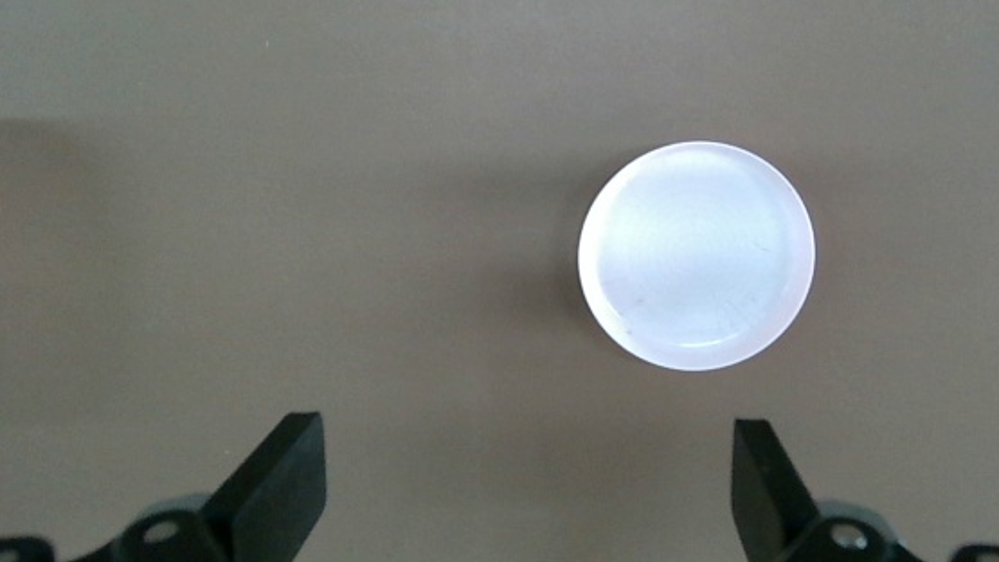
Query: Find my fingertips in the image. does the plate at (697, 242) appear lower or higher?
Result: higher
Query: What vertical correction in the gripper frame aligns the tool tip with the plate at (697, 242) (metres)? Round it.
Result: down by 0.04 metres
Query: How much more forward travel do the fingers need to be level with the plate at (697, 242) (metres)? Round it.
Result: ~0.40 metres
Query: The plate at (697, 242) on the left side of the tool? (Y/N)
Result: N
